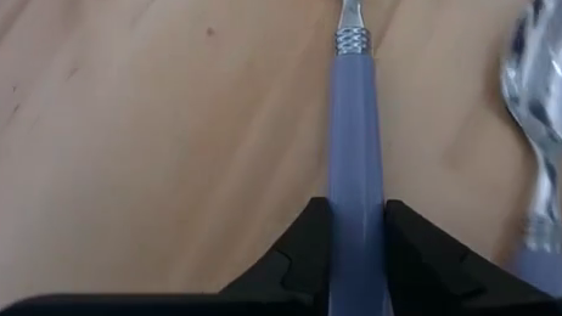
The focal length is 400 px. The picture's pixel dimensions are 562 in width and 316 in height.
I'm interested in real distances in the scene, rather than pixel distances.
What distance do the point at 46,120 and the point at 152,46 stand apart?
0.035 m

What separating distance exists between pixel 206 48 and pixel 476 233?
9.0 centimetres

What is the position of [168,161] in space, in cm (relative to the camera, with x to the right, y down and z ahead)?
(-3.0, 0.1, 11.0)

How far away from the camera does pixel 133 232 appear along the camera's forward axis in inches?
4.24

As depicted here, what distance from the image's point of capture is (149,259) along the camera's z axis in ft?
0.347

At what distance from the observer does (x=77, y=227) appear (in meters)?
0.110

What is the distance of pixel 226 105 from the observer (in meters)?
0.112

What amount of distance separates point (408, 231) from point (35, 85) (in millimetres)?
109

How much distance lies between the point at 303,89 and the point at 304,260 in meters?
0.055

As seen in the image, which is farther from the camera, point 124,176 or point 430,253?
point 124,176

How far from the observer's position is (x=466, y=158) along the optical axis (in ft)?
0.331

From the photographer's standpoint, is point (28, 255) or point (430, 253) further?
point (28, 255)

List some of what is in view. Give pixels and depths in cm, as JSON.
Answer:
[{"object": "lilac handle", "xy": [357, 195], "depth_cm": 10.0}]

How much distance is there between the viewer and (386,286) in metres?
0.094

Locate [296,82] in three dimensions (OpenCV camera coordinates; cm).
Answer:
(0.5, -2.1, 11.1)

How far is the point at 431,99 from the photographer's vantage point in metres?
0.105

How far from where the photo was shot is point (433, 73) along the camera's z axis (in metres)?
0.106
